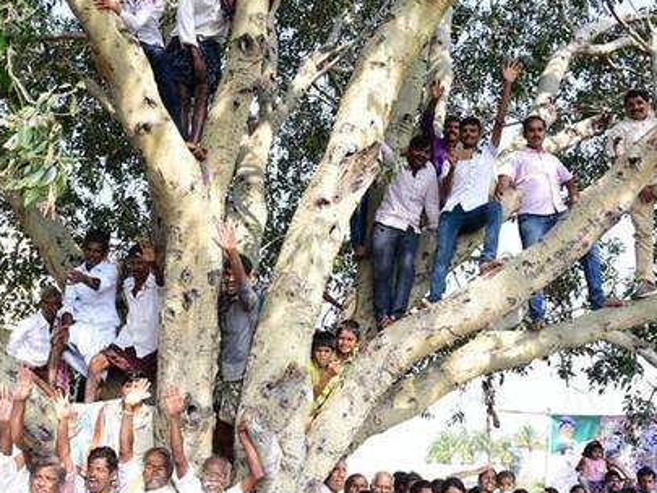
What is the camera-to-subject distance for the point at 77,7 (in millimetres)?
5491

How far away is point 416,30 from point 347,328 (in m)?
2.03

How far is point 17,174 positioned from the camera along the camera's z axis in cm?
496

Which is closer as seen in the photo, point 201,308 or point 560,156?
point 201,308

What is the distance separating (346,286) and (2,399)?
5287 millimetres

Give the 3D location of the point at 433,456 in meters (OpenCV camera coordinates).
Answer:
(3.91, 7.84, 39.71)

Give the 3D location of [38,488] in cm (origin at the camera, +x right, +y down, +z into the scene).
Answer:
(-150, 125, 535)

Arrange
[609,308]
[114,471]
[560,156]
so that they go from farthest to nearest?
[560,156]
[609,308]
[114,471]

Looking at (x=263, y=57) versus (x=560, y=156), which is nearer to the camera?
(x=263, y=57)

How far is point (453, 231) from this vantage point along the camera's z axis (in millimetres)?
7379

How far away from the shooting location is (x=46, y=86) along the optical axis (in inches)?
331

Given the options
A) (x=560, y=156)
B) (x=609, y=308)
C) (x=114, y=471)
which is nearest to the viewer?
(x=114, y=471)

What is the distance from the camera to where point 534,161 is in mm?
7524

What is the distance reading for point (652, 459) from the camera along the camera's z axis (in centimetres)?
1301

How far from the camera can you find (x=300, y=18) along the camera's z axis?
9911 millimetres

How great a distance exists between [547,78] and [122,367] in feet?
13.8

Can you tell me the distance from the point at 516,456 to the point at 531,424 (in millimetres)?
8986

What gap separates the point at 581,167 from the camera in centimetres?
1061

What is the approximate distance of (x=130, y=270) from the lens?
7177 mm

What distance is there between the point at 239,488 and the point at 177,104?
8.90 ft

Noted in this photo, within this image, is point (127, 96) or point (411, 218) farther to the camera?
point (411, 218)

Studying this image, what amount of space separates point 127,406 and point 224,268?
1.01 m

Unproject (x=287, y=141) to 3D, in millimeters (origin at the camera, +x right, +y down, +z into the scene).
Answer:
(-411, -1059, 10608)
